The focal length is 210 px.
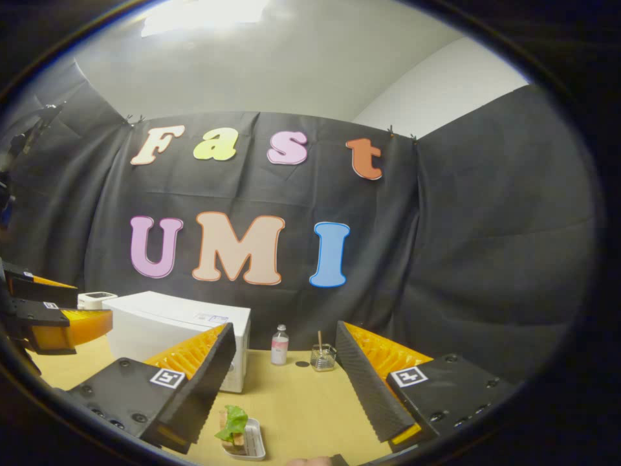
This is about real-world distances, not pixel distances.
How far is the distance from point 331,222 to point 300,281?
1.019 ft

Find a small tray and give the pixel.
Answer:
(250, 443)

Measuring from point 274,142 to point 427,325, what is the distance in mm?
1154

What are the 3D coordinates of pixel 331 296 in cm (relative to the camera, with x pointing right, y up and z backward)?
(9.5, -30.7, -84.5)

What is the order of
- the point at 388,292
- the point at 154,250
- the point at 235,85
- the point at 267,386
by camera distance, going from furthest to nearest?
1. the point at 235,85
2. the point at 388,292
3. the point at 154,250
4. the point at 267,386

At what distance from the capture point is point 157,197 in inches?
29.05

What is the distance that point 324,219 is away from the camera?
34.49 inches

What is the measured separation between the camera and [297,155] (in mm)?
890

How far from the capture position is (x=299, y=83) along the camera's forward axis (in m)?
1.49

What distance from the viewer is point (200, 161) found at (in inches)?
31.82

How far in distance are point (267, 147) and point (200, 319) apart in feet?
2.75

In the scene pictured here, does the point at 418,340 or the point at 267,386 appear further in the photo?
the point at 418,340

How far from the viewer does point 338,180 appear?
909 millimetres

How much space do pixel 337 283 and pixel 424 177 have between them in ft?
2.35

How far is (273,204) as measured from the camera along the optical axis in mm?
835

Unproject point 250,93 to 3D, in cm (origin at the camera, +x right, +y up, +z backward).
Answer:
(-53.3, 157.7, -154.0)

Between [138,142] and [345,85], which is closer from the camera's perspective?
[138,142]

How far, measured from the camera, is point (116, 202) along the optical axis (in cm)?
67.2
